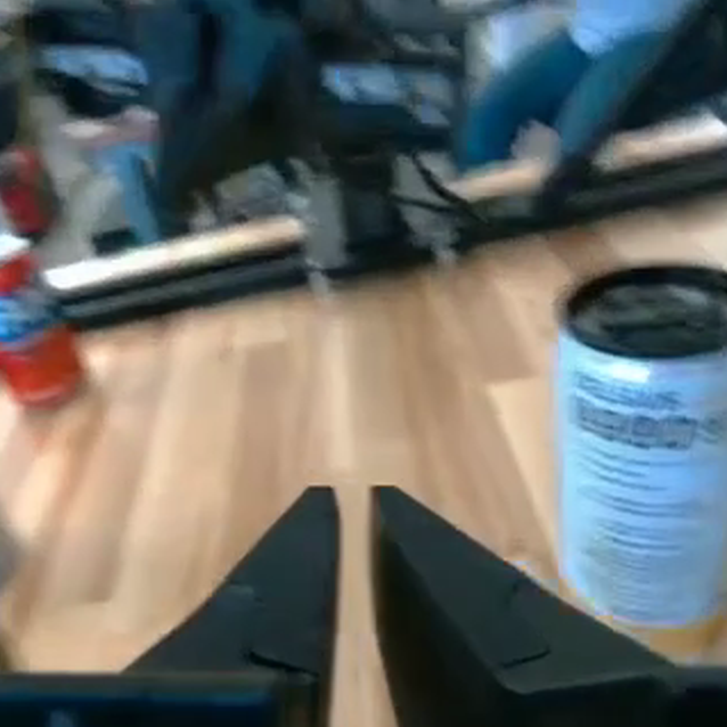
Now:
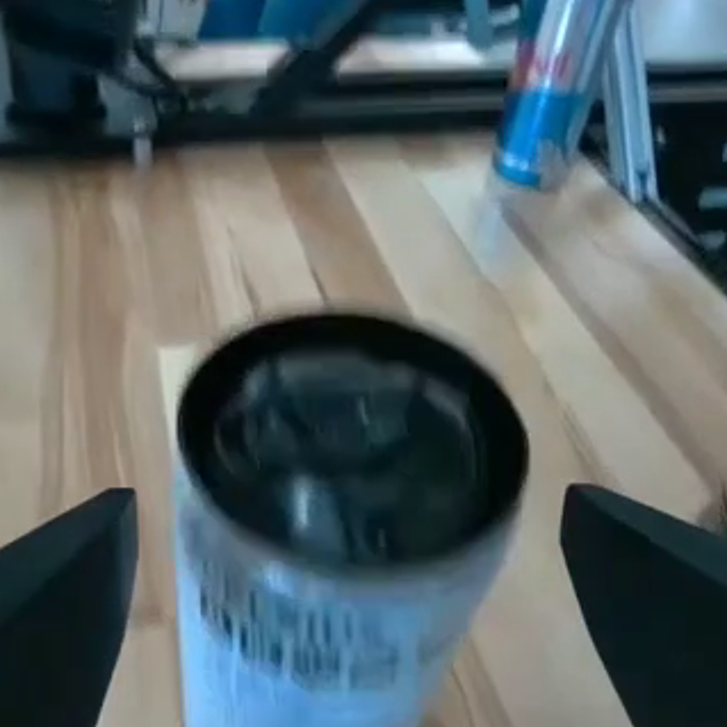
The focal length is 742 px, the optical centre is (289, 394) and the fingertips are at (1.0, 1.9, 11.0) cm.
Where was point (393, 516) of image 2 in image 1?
[689, 342]
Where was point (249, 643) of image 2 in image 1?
[606, 426]
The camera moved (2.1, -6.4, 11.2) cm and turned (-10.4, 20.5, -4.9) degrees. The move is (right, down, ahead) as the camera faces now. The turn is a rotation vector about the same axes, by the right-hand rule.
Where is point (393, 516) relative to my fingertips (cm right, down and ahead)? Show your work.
Same point in image 1: (689, 342)
Lens distortion: small
With the camera's turn undone = (689, 342) rotated by (10.4, -20.5, 4.9) degrees = (404, 237)
Shift in y = 237 - 516 = -279 px
Pixels from centre = 237 - 394 = -157 px
Depth = (focal length * move down - pixels from centre * move ahead) / shift = (742 * (-6.4) - (-157) * 11.2) / (-279) = (-4748.8 - (-1758.4)) / (-279) = -2990.4 / (-279) = 10.7 cm
Right of the camera = (x - centre x) * depth / focal length = (393 - 289) * 10.7 / 742 = 1.5 cm
Down from the camera = (y - centre y) * depth / focal length = (516 - 394) * 10.7 / 742 = 1.8 cm
From the fingertips = (right, down, depth) - fingertips = (1.5, 1.8, 10.7) - (1.0, 1.9, 11.0) = (0.5, -0.1, -0.3) cm
If I closed now, would that point be between the fingertips? yes
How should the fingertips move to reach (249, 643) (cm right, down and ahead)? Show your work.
Same point in image 1: (606, 426)
Lens distortion: small
With the camera's turn undone = (606, 426) rotated by (10.4, -20.5, 4.9) degrees = (326, 306)
Shift in y = 306 - 643 = -337 px
Pixels from centre = 306 - 394 = -88 px
Depth = (focal length * move down - pixels from centre * move ahead) / shift = (742 * (-6.4) - (-88) * 11.2) / (-337) = (-4748.8 - (-985.6)) / (-337) = -3763.2 / (-337) = 11.2 cm
Right of the camera = (x - centre x) * depth / focal length = (249 - 289) * 11.2 / 742 = -0.6 cm
Down from the camera = (y - centre y) * depth / focal length = (643 - 394) * 11.2 / 742 = 3.8 cm
From the fingertips = (right, down, depth) - fingertips = (-0.6, 3.8, 11.2) - (1.0, 1.9, 11.0) = (-1.6, 1.9, 0.2) cm
If I closed now, would that point be between the fingertips? no
